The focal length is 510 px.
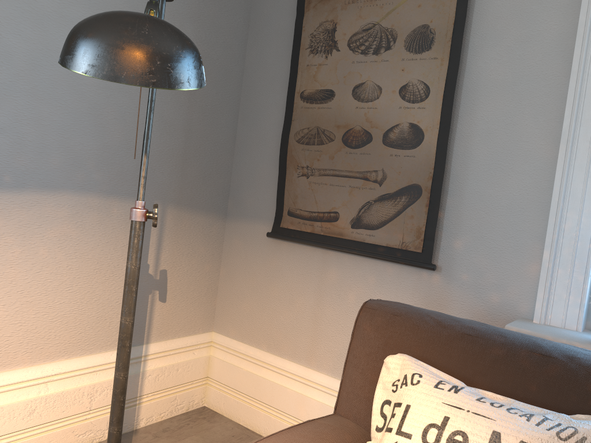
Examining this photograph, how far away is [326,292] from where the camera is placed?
2.14m

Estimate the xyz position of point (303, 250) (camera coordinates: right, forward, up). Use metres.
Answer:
(0.04, 2.21, -0.14)

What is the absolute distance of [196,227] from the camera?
2.36 metres

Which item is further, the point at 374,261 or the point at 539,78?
the point at 374,261

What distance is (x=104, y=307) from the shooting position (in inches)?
80.1

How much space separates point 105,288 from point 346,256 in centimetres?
97

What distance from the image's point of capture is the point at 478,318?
1755 mm

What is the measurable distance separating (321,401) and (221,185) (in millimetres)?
1078

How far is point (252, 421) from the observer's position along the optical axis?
230 cm

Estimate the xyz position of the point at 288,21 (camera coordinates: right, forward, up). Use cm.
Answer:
(-3, 231, 89)

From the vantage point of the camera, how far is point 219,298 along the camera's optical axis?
251 centimetres

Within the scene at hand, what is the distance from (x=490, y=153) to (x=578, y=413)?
0.96 m

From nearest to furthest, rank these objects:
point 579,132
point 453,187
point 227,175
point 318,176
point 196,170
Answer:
point 579,132 → point 453,187 → point 318,176 → point 196,170 → point 227,175

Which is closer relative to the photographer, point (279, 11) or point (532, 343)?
point (532, 343)

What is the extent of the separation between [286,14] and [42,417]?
192cm

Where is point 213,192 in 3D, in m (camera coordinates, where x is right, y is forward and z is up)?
(-0.39, 2.42, 0.12)

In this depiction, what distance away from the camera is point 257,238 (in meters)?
2.38

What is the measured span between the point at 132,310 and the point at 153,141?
1092 millimetres

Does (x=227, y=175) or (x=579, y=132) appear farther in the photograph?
(x=227, y=175)

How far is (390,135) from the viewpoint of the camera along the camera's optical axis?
1.94 m

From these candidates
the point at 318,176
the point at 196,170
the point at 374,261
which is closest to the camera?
the point at 374,261

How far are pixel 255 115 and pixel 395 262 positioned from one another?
1000 mm

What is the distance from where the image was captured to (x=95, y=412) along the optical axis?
6.65 ft
